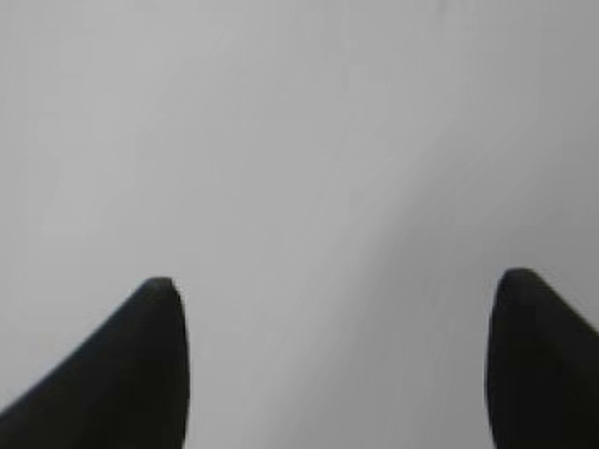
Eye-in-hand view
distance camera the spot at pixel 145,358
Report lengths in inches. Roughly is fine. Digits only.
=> 4
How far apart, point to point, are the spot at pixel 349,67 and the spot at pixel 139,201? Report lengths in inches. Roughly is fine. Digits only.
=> 3
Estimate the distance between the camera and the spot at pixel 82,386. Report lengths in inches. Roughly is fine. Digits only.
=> 4
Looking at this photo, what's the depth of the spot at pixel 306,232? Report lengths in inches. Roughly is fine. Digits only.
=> 12
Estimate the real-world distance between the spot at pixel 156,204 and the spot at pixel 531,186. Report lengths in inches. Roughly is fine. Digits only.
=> 5
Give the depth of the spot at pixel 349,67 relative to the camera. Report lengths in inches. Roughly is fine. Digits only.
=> 11
